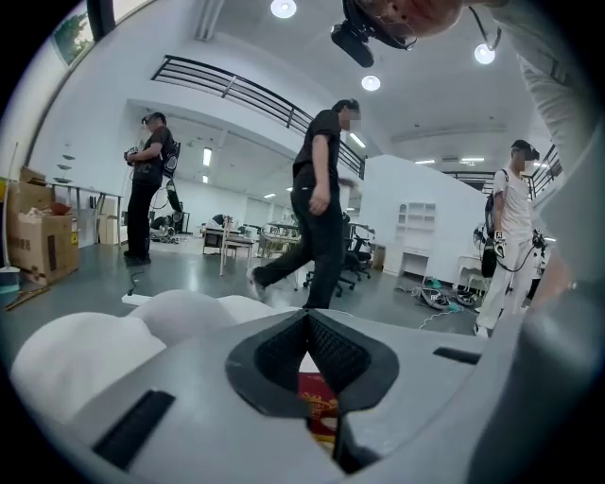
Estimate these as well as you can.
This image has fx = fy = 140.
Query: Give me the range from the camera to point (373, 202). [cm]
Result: 432 centimetres
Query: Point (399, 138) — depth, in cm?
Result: 546 centimetres
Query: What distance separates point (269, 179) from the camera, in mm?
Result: 5235 millimetres
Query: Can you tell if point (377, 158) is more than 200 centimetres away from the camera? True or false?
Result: true
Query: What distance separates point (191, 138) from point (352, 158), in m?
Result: 5.03 metres
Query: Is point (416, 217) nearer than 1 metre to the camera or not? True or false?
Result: false
